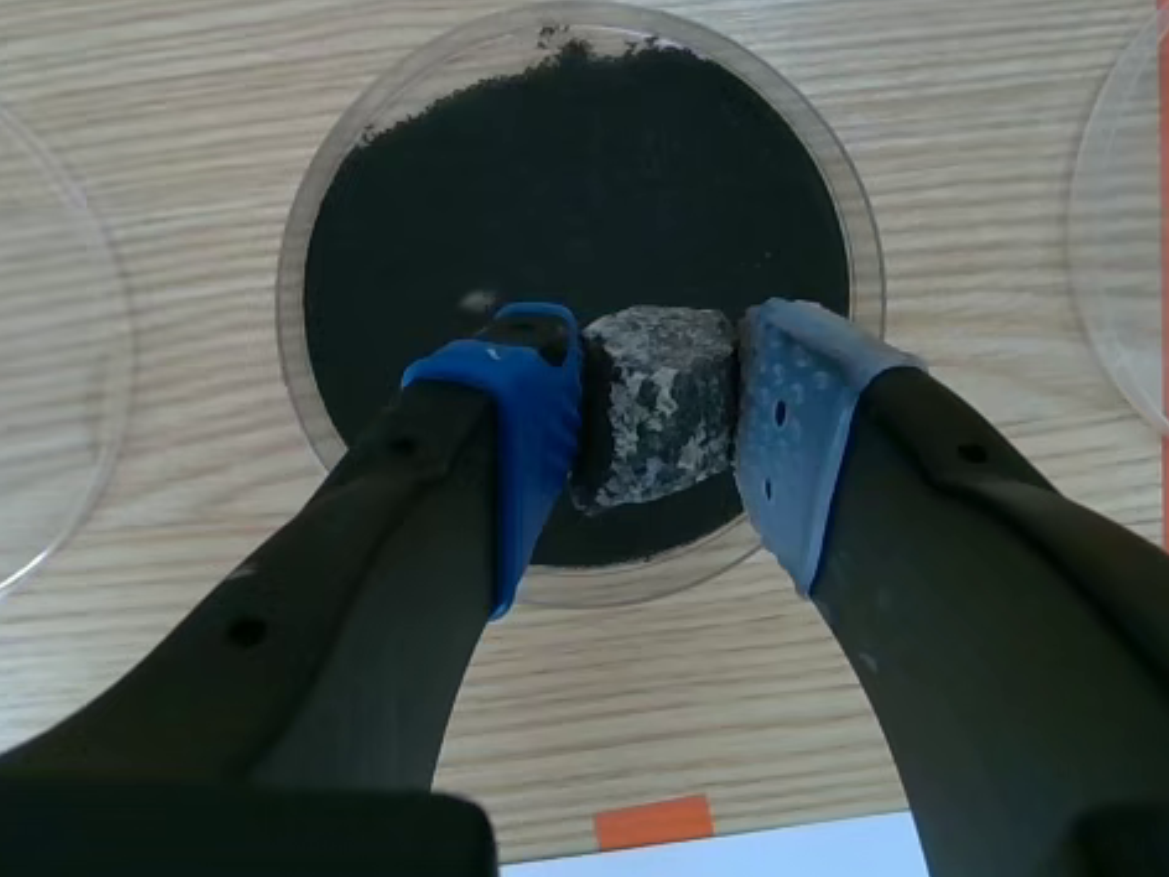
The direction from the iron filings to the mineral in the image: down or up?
down
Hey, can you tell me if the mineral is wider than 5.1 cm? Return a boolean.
false
